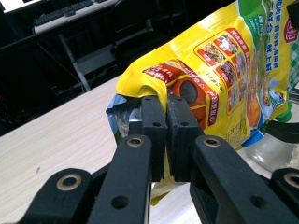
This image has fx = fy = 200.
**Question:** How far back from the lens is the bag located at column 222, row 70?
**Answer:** 0.140m

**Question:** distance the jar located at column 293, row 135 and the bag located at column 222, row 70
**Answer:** 0.127m

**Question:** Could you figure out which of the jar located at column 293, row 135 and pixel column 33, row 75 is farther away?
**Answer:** pixel column 33, row 75

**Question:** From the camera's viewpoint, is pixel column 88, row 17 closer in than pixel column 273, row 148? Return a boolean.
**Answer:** false

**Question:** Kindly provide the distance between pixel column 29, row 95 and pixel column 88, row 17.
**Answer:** 0.997m

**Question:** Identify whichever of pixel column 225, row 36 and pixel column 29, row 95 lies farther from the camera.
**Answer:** pixel column 29, row 95

